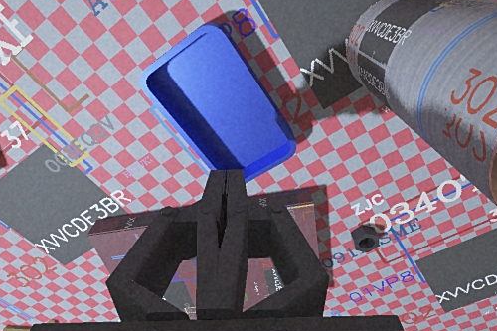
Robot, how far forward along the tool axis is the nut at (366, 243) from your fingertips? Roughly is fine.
0.06 metres
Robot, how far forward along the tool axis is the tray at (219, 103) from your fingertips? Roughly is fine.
0.06 metres
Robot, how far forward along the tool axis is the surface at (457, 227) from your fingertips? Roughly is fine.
0.06 metres
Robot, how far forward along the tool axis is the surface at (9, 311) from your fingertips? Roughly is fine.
0.07 metres
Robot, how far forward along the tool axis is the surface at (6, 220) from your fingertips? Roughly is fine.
0.07 metres
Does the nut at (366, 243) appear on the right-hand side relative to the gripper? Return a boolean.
true
